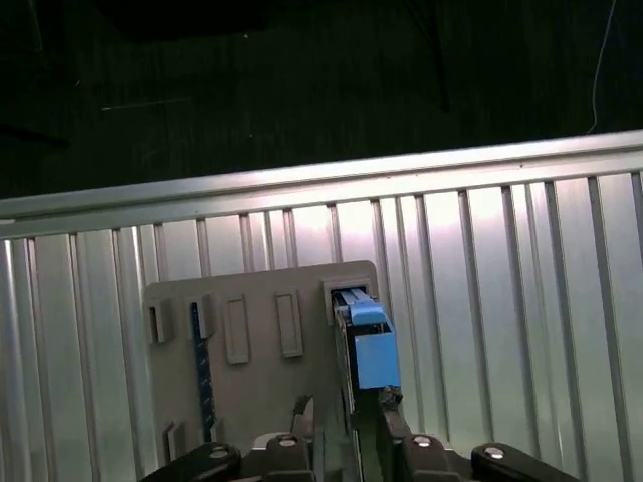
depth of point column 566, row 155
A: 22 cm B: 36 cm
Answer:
B: 36 cm
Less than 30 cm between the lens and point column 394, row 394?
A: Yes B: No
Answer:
A: Yes
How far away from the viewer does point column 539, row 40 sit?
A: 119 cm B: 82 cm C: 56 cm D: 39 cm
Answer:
A: 119 cm
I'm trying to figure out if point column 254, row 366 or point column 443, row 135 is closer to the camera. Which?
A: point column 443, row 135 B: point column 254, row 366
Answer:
B: point column 254, row 366
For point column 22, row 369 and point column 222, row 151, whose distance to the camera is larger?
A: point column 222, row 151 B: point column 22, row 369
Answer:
A: point column 222, row 151
